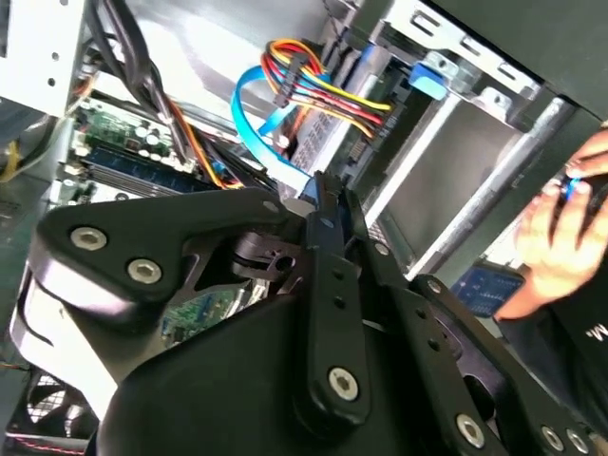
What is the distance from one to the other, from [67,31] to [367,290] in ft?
0.459

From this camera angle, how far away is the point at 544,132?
180 mm

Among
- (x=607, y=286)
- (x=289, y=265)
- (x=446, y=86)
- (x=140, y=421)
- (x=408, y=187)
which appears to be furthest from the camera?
(x=607, y=286)

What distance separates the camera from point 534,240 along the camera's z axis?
42.0cm

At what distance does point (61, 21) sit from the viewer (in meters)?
0.133

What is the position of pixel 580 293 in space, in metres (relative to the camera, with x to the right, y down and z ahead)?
(0.409, 0.100, 0.548)

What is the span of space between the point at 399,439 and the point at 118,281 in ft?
0.193

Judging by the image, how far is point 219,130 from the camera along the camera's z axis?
1.077 feet

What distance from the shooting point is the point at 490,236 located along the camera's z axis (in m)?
0.207

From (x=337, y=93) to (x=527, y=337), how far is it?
62.0 cm

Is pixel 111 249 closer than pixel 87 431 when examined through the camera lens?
Yes

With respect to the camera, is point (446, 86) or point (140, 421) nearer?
point (140, 421)

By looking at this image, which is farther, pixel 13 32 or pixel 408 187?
pixel 408 187

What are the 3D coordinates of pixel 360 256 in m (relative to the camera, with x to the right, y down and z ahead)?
(0.019, 0.011, 0.126)

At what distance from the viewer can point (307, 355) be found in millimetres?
68

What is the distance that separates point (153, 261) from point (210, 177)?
0.220m

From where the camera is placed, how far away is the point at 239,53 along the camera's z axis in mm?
297

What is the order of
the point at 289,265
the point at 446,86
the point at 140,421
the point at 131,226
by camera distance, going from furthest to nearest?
the point at 446,86 > the point at 289,265 > the point at 131,226 > the point at 140,421

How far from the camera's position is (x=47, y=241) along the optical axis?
0.221ft

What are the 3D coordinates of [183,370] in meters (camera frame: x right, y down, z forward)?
(-0.020, 0.025, 0.063)

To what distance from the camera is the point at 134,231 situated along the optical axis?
8.0 centimetres

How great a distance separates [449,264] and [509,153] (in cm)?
6.8

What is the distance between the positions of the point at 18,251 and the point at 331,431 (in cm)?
33.7
